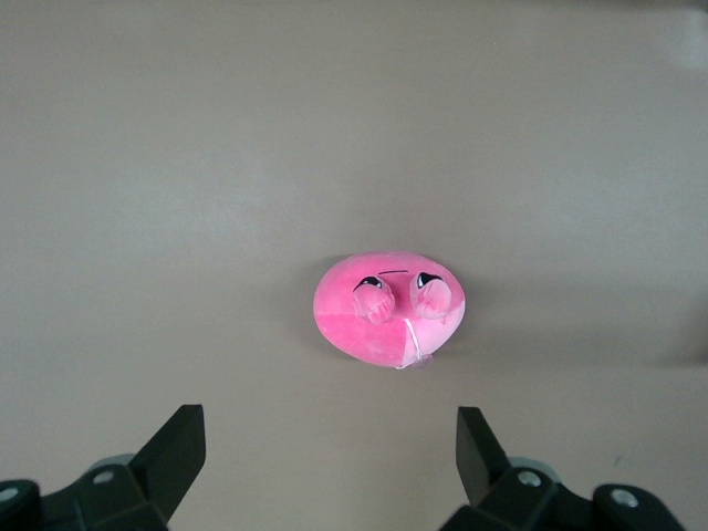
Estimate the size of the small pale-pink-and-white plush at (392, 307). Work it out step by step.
True size ≈ 17.0 cm
Edges: (324, 277), (450, 334)
Apparent size = sqrt((450 - 324)^2 + (334 - 277)^2) = 138 px
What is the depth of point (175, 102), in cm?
61.1
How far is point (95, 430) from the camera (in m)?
0.644
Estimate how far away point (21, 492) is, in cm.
9.7
